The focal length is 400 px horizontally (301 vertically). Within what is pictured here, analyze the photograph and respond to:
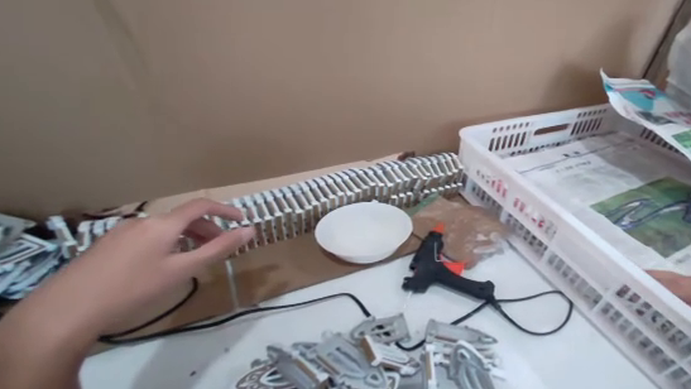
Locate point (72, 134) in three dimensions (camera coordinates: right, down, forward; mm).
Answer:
(-257, -83, 483)

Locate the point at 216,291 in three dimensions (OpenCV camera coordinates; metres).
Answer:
(-0.137, 0.145, 0.536)

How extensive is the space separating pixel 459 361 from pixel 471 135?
37.5cm

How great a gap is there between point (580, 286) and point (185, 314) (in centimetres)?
44.4

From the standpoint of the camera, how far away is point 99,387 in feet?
1.521

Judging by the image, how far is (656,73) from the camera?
61.5cm

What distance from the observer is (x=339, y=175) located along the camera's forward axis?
23.54 inches

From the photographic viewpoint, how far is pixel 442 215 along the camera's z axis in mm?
561

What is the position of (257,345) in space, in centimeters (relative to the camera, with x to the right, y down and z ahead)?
(-8.0, 20.2, 47.2)

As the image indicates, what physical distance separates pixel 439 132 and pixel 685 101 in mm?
445

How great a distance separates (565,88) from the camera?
610 mm

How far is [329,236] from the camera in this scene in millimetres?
532

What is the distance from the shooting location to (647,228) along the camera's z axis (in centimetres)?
46.5

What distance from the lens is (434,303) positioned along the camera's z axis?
47.7 cm

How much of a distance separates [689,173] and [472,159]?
1.238 ft

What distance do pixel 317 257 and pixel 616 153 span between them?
54.3 cm

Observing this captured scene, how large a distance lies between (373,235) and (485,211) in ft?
0.545

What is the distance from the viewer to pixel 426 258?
502 millimetres
